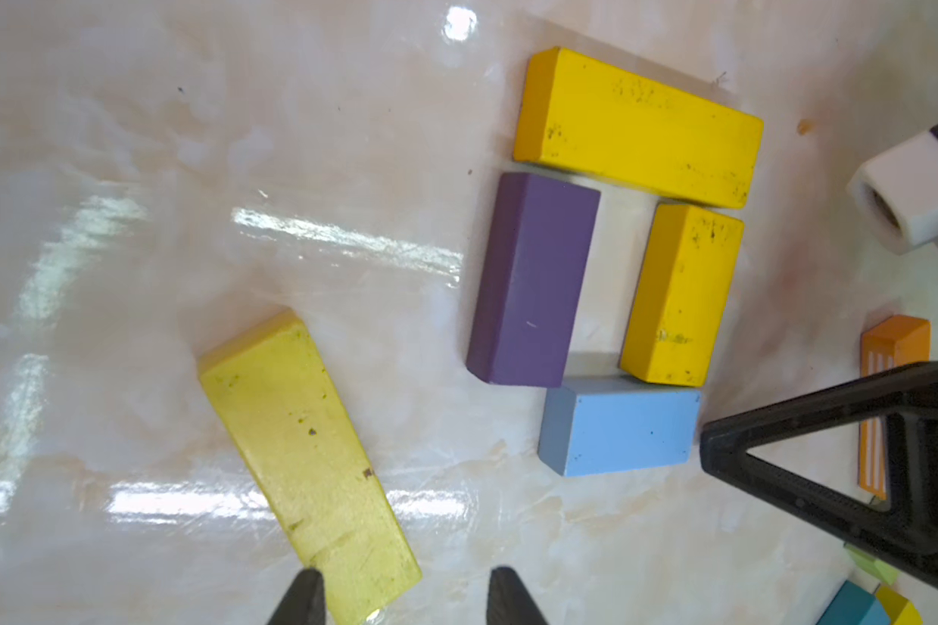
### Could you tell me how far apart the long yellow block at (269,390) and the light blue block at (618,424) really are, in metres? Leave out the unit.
0.119

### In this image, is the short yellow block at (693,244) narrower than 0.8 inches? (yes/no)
No.

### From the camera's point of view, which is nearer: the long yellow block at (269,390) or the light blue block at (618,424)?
long yellow block

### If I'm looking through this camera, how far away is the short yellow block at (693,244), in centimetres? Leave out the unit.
17.5

